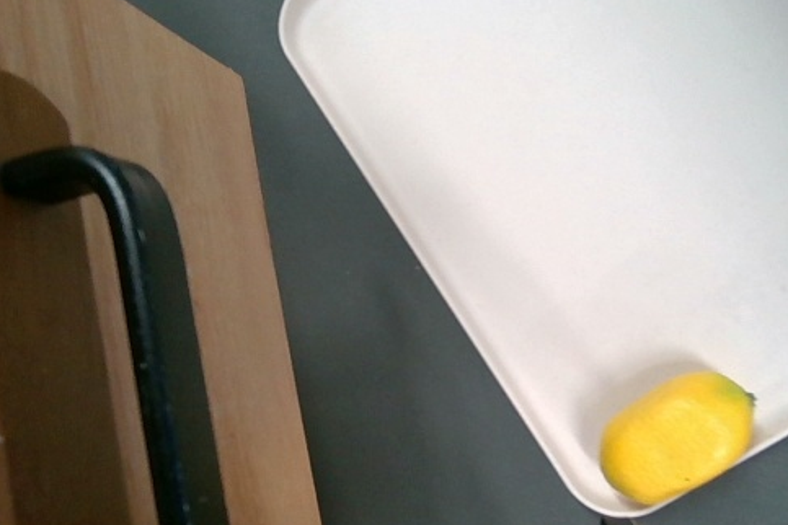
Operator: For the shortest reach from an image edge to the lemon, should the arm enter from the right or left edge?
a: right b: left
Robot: a
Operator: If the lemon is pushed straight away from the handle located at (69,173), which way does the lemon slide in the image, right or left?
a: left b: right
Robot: b
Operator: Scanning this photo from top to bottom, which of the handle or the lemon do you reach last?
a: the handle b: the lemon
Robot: b
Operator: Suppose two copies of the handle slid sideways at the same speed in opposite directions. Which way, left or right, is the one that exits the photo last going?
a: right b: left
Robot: a
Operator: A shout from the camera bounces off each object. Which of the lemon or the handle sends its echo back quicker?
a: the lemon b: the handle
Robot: b
